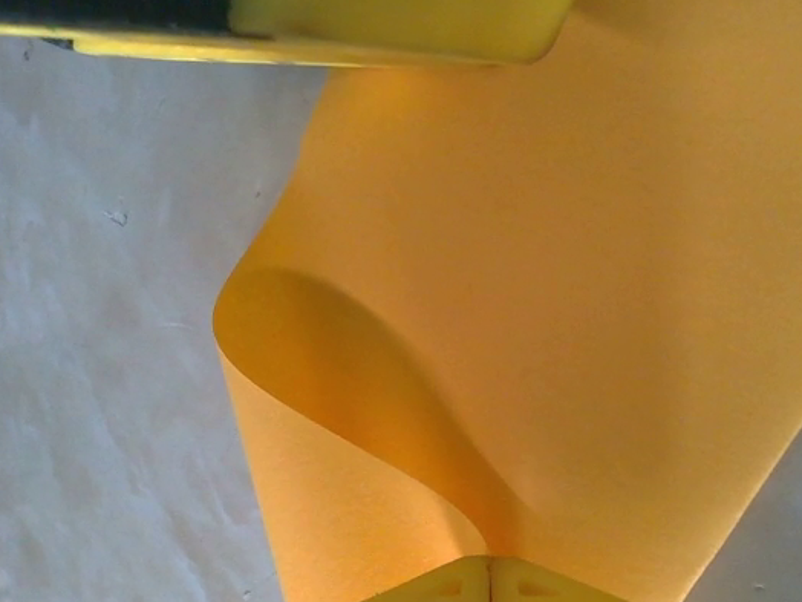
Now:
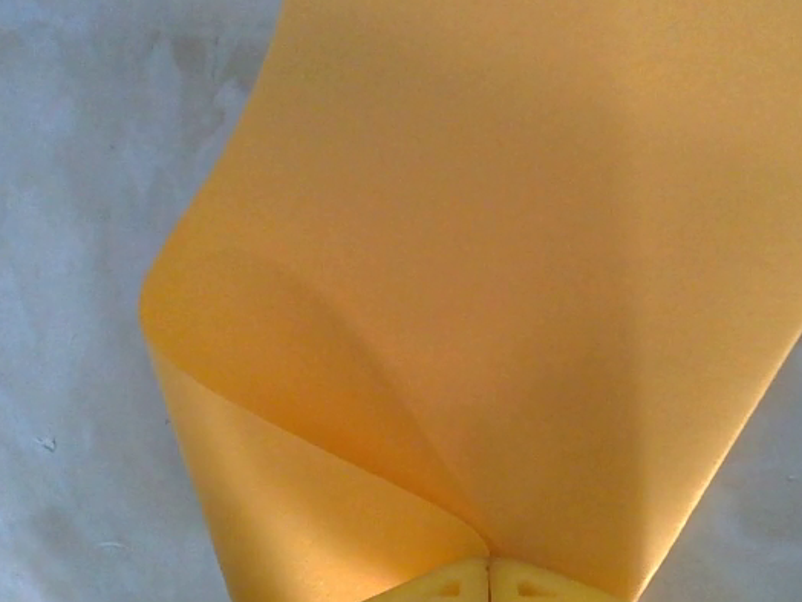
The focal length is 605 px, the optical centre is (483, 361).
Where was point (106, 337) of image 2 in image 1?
[201, 101]
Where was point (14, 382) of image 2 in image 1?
[88, 150]
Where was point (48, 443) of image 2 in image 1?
[117, 217]
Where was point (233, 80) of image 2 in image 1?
out of view
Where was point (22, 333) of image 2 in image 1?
[103, 96]
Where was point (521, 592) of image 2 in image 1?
on the gripper
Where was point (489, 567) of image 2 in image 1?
on the gripper
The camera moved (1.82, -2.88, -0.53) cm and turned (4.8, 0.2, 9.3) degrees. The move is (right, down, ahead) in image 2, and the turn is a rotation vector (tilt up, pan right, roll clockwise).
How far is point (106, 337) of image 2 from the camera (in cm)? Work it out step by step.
In image 1: (201, 101)
Lens distortion: small
Corrected for the turn = (201, 101) rotated by (-4.8, -0.2, -9.3) degrees = (173, 206)
Shift in y = 206 - 337 = -131 px
Pixels from centre = 206 - 361 = -155 px
Depth = (focal length · move down - pixels from centre · move ahead) / shift = (605 · (-2.88) - (-155) · (-0.53)) / (-131) = (-1742.4 - 82.15) / (-131) = -1824.55 / (-131) = 13.9 cm
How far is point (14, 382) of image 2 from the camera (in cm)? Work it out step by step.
In image 1: (88, 150)
Lens distortion: small
Corrected for the turn = (88, 150) rotated by (-4.8, -0.2, -9.3) degrees = (69, 270)
Shift in y = 270 - 382 = -112 px
Pixels from centre = 270 - 361 = -91 px
Depth = (focal length · move down - pixels from centre · move ahead) / shift = (605 · (-2.88) - (-91) · (-0.53)) / (-112) = (-1742.4 - 48.23) / (-112) = -1790.63 / (-112) = 16.0 cm
